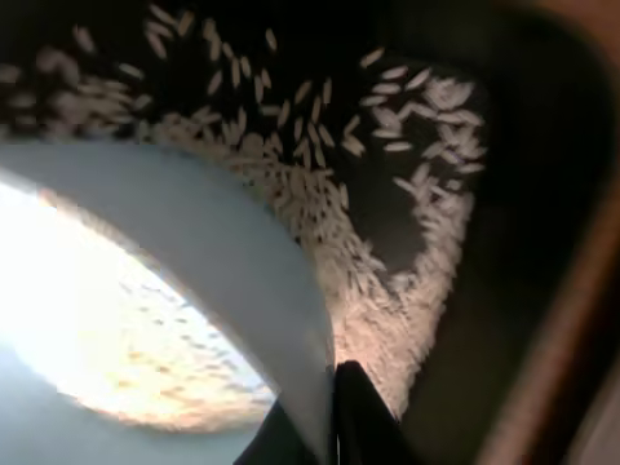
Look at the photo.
How far would I have to move to get from the surface at (377,313) to the shallow black tray at (532,155) in a straight line in cm? Answer: 6.6
What is the depth value of the surface at (393,27) in cm? Answer: 10.7
From this vantage point, how far off is the white bowl at (106,297) in cm? Answer: 12.8
Depth to the shallow black tray at (532,155), please. Give it in cm. Answer: 11.6
what is distance between the white bowl at (106,297) and the surface at (176,372)
Give it in cm. Answer: 3.2
